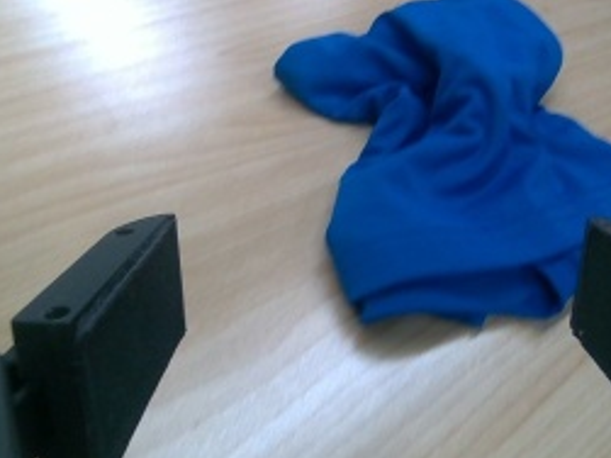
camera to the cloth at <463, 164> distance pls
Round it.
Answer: 21 cm from the camera.
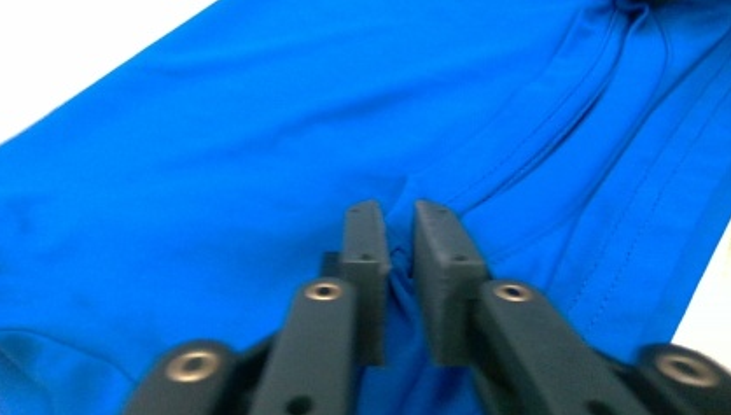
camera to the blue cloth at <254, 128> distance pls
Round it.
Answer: 13 cm from the camera.
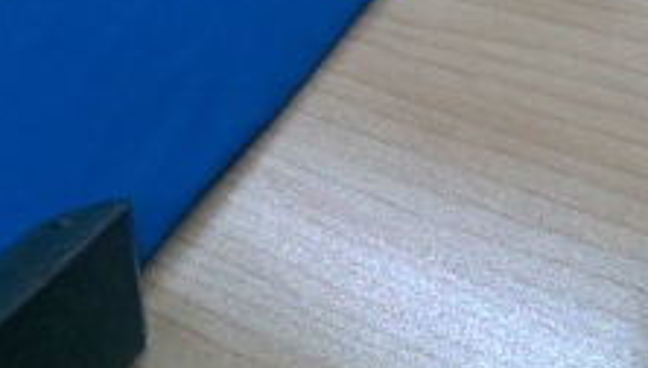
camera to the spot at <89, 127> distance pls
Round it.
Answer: 12 cm from the camera.
